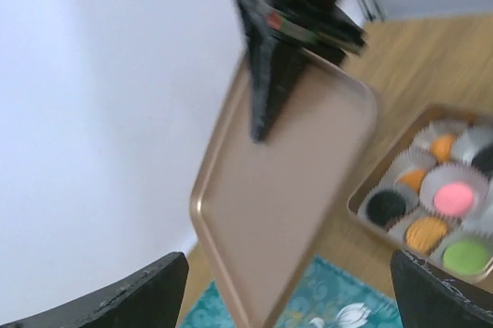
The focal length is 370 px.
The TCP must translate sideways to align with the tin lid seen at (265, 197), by 0.018 metres to the left.
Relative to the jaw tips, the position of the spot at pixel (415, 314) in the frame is lower.
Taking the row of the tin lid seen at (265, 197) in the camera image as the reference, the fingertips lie below it.
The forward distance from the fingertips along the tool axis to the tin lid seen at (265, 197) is 0.100 metres.
